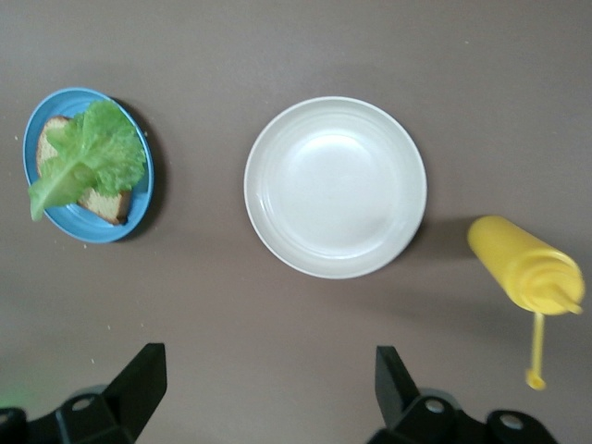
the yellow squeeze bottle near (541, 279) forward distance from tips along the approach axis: 7.0 cm
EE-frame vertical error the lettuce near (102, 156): up: 10.9 cm
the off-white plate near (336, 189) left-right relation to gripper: right
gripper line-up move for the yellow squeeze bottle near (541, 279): right: 17.2 cm, then up: 1.4 cm
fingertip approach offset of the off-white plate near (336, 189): 25.1 cm
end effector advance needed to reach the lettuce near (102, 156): 28.5 cm
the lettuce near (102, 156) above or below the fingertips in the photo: above
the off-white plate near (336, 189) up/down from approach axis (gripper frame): up: 7.0 cm
